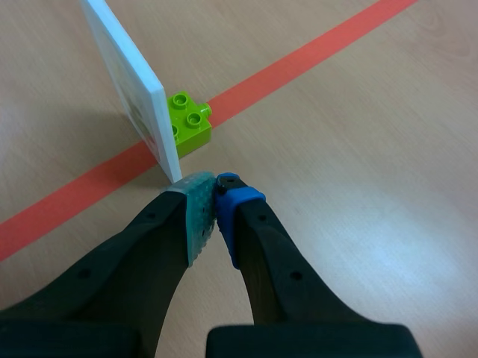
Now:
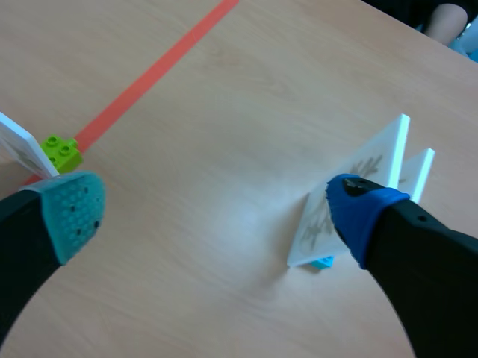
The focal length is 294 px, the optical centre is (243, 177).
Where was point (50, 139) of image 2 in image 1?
[178, 98]
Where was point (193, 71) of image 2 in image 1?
[393, 49]
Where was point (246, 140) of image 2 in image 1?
[457, 180]
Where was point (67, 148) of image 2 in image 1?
[197, 118]
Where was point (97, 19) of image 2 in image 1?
out of view
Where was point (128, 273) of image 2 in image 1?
hidden
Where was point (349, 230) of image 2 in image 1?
on the gripper
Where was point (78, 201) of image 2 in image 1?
on the gripper
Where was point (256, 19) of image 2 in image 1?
out of view
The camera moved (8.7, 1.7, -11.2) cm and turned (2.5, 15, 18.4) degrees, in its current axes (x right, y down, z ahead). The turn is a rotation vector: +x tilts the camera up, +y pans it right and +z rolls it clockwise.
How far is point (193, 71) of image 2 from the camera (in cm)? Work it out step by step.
In image 1: (393, 49)
Lens distortion: small
Corrected for the turn = (393, 49) rotated by (-2.5, -15, -18.4) degrees = (265, 47)
Disparity in x = 265 − 193 = 72 px
Pixels from centre = 265 − 243 = 22 px
Depth = (focal length × move right − pixels from centre × move ahead) ÷ disparity = (294 × 8.7 − 22 × (-11.2)) ÷ 72 = (2557.8 − (-246.4)) ÷ 72 = 2804.2 ÷ 72 = 38.9 cm
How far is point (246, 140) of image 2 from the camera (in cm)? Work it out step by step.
In image 1: (457, 180)
Lens distortion: small
Corrected for the turn = (457, 180) rotated by (-2.5, -15, -18.4) degrees = (350, 144)
Disparity in x = 350 − 246 = 104 px
Pixels from centre = 350 − 243 = 107 px
Depth = (focal length × move right − pixels from centre × move ahead) ÷ disparity = (294 × 8.7 − 107 × (-11.2)) ÷ 104 = (2557.8 − (-1198.4)) ÷ 104 = 3756.2 ÷ 104 = 36.1 cm
